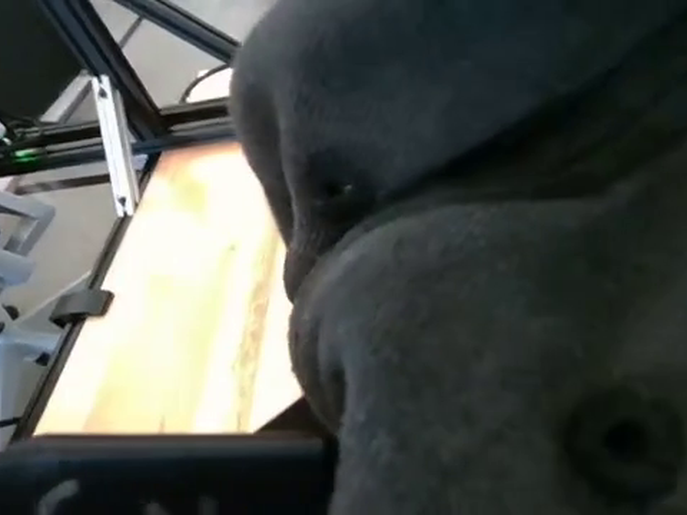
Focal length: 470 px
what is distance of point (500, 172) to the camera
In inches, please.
2.5
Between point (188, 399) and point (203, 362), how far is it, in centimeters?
3.2
